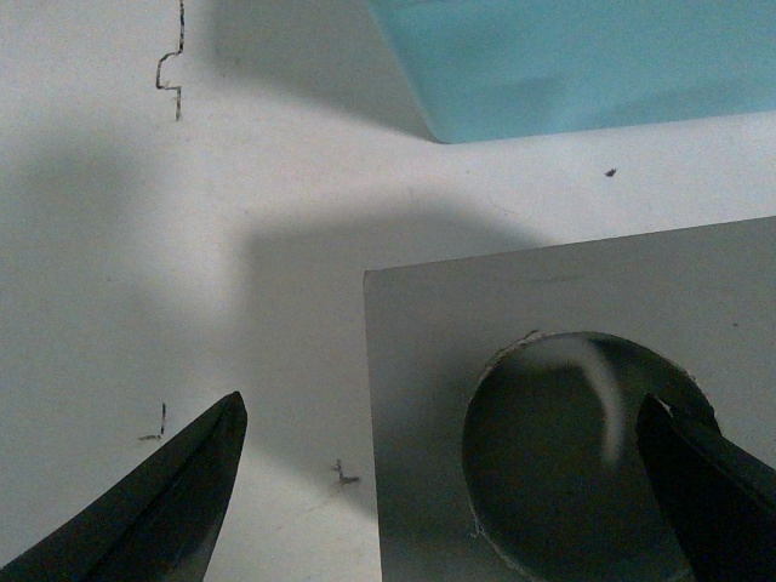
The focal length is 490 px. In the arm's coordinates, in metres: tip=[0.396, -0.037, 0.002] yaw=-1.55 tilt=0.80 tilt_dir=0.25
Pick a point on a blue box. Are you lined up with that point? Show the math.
Blue box: at (494, 69)
Spot straight below the gripper: (433, 400)
Error right in the image ≈ 0.017 m
Error up in the image ≈ 0.097 m
Image right, in the arm's axes = (cos(yaw), sin(yaw)) = (cos(-1.55), sin(-1.55)) = (0.021, -1.000)
Image up, in the arm's axes = (-sin(yaw), cos(yaw)) = (1.000, 0.021)
Move = error right × image right + error up × image up = 0.017 × (0.021, -1.000) + 0.097 × (1.000, 0.021) = (0.097, -0.015) m
Goal = tip + move = (0.396, -0.037) + (0.097, -0.015) = (0.493, -0.052) m
Length of the move = √(0.097² + (-0.015)²) = 0.098 m
Lined up (within 0.02 m)? 0.098 ≥ 0.02, so no
